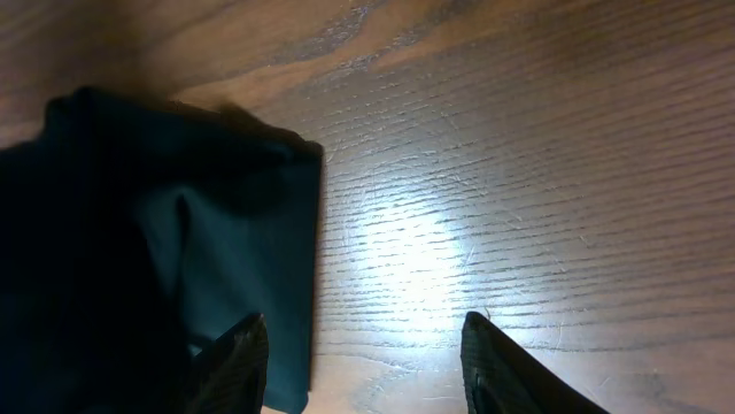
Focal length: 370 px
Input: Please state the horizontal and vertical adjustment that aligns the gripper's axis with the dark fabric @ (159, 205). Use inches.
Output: Move 4.9 inches to the left and 0.8 inches down.
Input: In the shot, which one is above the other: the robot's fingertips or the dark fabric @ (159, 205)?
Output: The dark fabric @ (159, 205) appears above the robot's fingertips in the shot.
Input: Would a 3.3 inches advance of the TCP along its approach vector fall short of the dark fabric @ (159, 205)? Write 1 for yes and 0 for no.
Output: 1
